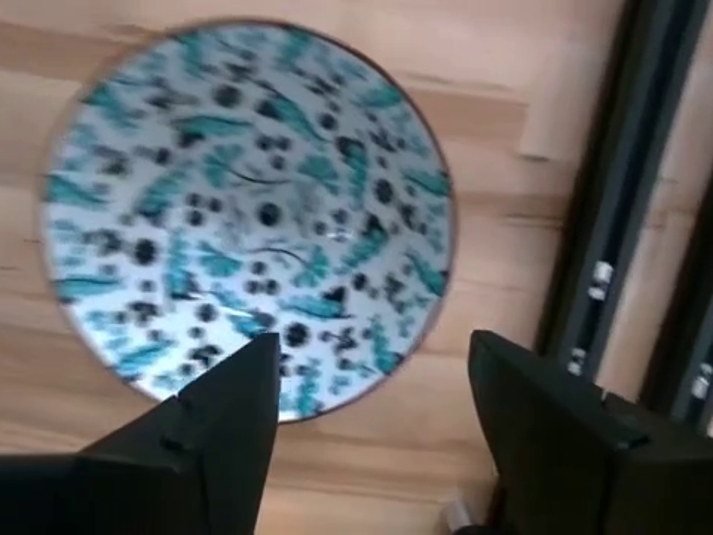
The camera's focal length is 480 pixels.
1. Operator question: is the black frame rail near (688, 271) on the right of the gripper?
Yes.
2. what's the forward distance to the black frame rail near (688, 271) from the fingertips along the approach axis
96mm.
